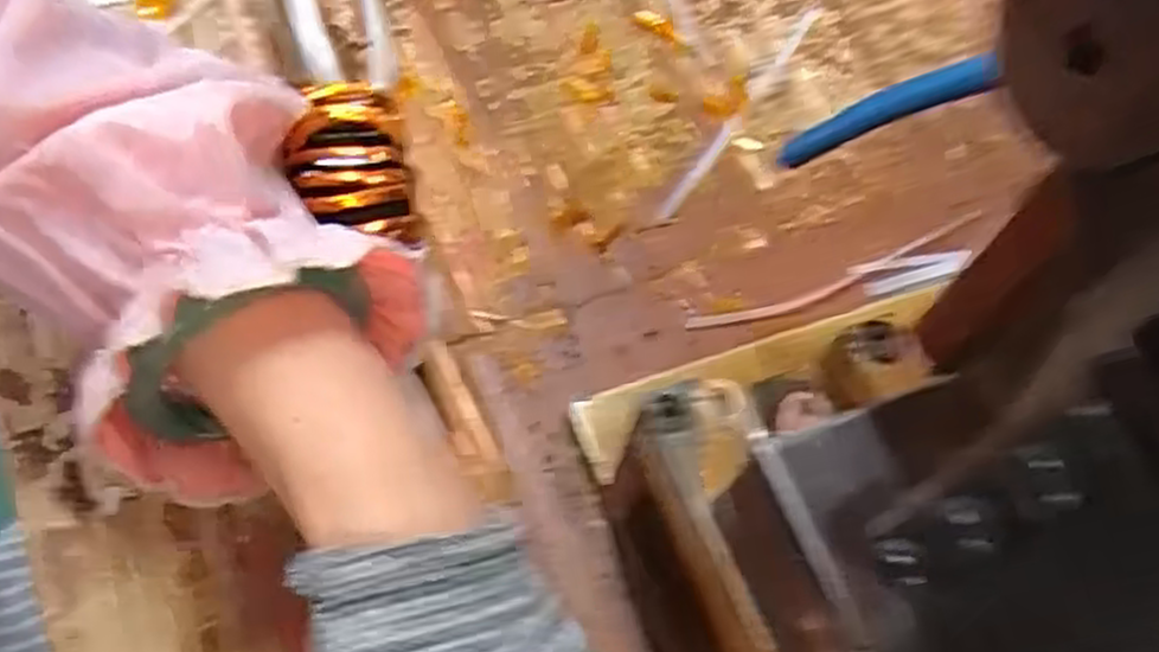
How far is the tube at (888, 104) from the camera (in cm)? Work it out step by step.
Opposite edges: (777, 153), (997, 66)
Real span ≈ 7.0 cm
Span in the image = √((997 − 777)² + (153 − 66)²) = 237 px
Focal length ≈ 920 px
Distance = focal length × real span ÷ span in the image = 920 × 7.0 ÷ 237 = 27.2 cm
